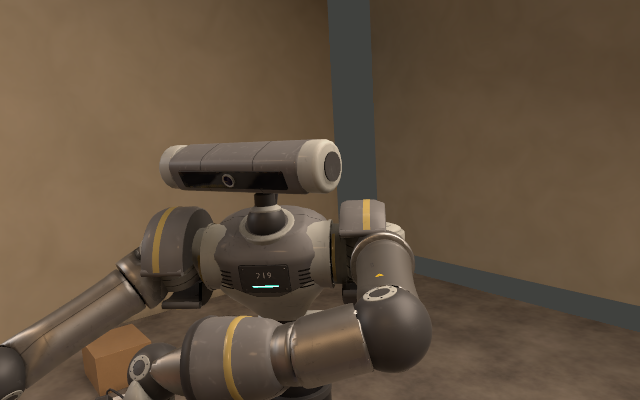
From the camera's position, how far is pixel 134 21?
344.9 cm

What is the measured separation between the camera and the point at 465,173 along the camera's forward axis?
4.329 m

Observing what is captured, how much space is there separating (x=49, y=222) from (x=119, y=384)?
1.267m

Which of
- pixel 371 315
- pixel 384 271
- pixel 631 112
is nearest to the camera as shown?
pixel 371 315

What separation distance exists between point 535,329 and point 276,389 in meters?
2.992

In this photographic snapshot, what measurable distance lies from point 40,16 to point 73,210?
4.199 ft

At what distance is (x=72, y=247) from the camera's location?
3.321 meters

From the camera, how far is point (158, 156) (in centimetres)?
363.8

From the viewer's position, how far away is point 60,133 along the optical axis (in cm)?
321.7

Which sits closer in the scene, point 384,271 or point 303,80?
point 384,271

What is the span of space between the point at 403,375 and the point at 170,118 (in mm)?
2488

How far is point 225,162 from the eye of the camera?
0.779m

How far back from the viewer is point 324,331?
52.2 centimetres

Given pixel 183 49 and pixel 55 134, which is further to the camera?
pixel 183 49

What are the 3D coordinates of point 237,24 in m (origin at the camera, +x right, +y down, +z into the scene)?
(-0.681, -1.449, 3.951)

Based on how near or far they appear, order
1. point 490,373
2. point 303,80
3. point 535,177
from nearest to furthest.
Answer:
point 490,373, point 535,177, point 303,80

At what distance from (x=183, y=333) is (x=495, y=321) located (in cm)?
214.6

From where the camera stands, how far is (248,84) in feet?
13.321

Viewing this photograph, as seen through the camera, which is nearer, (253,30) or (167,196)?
(167,196)

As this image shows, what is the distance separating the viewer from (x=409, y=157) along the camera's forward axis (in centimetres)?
482.3

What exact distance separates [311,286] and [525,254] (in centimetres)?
358.0

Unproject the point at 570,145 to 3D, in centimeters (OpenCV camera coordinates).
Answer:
(187.1, -40.7, 357.4)

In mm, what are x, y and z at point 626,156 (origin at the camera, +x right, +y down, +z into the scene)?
(2108, -299, 3291)
